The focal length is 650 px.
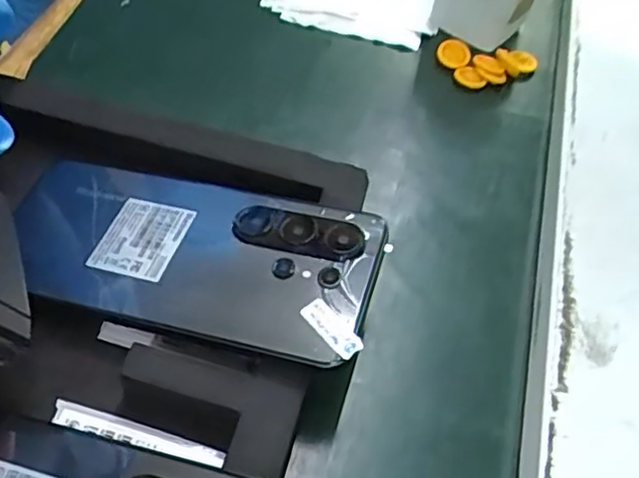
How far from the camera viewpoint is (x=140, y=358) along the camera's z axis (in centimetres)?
25.3

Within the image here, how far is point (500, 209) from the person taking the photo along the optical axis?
369 mm

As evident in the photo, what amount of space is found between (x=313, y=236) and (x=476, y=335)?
9.7cm

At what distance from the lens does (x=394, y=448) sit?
0.901 ft

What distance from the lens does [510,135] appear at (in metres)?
0.398

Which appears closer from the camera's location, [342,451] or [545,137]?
[342,451]

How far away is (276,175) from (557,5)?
1.078ft

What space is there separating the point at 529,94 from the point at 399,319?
0.663 ft

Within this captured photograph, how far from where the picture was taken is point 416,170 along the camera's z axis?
1.243 feet

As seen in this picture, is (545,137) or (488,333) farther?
(545,137)

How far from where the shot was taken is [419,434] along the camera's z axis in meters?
0.280

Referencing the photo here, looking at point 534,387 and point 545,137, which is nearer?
point 534,387

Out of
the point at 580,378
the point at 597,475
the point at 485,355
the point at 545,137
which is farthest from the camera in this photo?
the point at 545,137

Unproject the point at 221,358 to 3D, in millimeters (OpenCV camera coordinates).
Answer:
(-40, 48, 262)

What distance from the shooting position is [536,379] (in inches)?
11.08

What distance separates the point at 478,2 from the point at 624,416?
1.004ft

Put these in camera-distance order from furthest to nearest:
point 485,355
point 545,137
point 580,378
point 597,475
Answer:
point 545,137, point 485,355, point 580,378, point 597,475

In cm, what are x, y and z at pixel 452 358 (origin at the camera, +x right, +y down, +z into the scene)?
(6.2, 5.6, 30.4)

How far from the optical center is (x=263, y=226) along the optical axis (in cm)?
28.5

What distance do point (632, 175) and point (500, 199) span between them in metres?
0.078

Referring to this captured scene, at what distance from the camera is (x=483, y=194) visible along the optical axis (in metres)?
0.378

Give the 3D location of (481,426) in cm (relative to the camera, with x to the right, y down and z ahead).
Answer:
(7.1, 8.3, 28.5)

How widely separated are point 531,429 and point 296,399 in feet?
0.320
